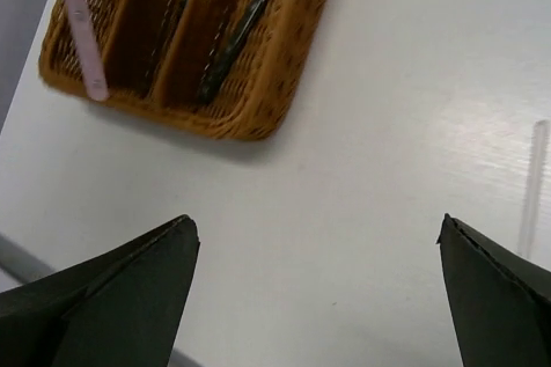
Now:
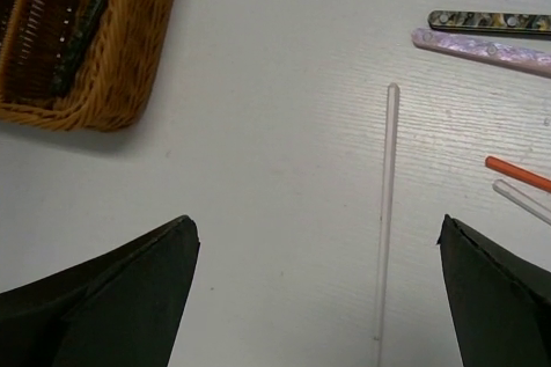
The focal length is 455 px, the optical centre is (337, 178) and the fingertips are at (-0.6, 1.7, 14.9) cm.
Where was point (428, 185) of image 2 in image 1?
out of view
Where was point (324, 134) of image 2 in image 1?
[464, 165]
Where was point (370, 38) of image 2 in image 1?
[521, 73]
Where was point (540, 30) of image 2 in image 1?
out of view
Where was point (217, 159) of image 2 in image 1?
[350, 178]
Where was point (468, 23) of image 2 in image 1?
out of view
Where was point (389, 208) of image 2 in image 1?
[528, 247]
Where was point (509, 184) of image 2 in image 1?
out of view
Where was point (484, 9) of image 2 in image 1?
out of view
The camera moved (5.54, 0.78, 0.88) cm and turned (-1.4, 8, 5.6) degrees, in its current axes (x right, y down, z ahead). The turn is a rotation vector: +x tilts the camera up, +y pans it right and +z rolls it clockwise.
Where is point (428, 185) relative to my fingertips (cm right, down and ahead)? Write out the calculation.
Match in image 1: out of view, so can't triangulate
Depth by eye ≈ 32.1 cm
Right of the camera = (x - centre x) · depth / focal length = (428 - 337) · 32.1 / 455 = 6.4 cm
Down from the camera = (y - centre y) · depth / focal length = (185 - 178) · 32.1 / 455 = 0.5 cm
Offset = (right, down, depth) - fingertips = (6.4, 0.5, 32.1) - (-0.6, 1.7, 14.9) = (7.0, -1.2, 17.2) cm
Between the fingers? no
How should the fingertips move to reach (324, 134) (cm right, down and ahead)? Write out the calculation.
Match in image 1: (464, 165)
Lens distortion: small
Without the rotation = (464, 165) rotated by (1.4, -8, -5.6) degrees = (396, 145)
Shift in x = 396 - 324 = 72 px
Pixels from centre = 396 - 337 = 59 px
Depth = (focal length · move right - pixels from centre · move ahead) / shift = (455 · 5.54 - 59 · 0.88) / 72 = (2520.7 - 51.92) / 72 = 2468.78 / 72 = 34.3 cm
Right of the camera = (x - centre x) · depth / focal length = (324 - 337) · 34.3 / 455 = -1.0 cm
Down from the camera = (y - centre y) · depth / focal length = (134 - 178) · 34.3 / 455 = -3.3 cm
Offset = (right, down, depth) - fingertips = (-1.0, -3.3, 34.3) - (-0.6, 1.7, 14.9) = (-0.4, -5.0, 19.4) cm
Between the fingers? no
